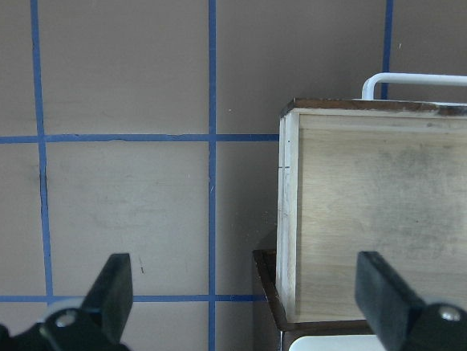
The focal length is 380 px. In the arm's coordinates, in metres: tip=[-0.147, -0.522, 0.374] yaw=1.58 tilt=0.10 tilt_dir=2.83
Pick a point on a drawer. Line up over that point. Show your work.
Drawer: at (371, 215)
Where the gripper would land: (222, 163)
Offset right in the picture ≈ 0.163 m
Offset up in the picture ≈ -0.049 m
Picture right, in the arm's axes = (cos(yaw), sin(yaw)) = (cos(1.58), sin(1.58)) = (-0.009, 1.000)
Picture up, in the arm's axes = (-sin(yaw), cos(yaw)) = (-1.000, -0.009)
Move = offset right × picture right + offset up × picture up = 0.163 × (-0.009, 1.000) + (-0.049) × (-1.000, -0.009) = (0.048, 0.163) m
Target = tip + move = (-0.147, -0.522) + (0.048, 0.163) = (-0.099, -0.359) m
Distance to move = √(0.048² + 0.163²) = 0.170 m
Already lined up (within 0.02 m)? 0.170 ≥ 0.02, so no
